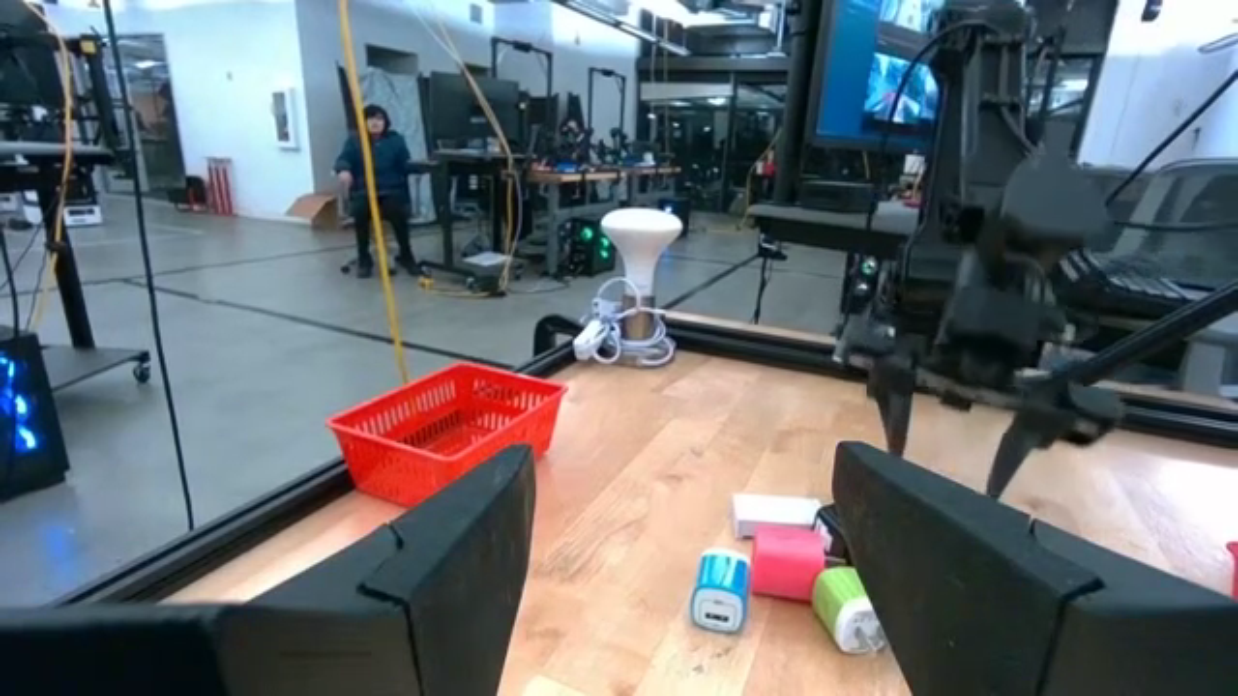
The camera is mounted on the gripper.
Q1. How far should the jaws open to grab the blue charger at 724,577?
A1. 1.1 in

Q2. How far should the jaws open to grab the pink charger at 788,550?
A2. 1.6 in

Q3. What would a ruler say the blue charger at 724,577 is, lengthwise?
A3. 1.8 in

Q4. What distance is the pink charger at 788,550 from the camera at?
A4. 14.6 in

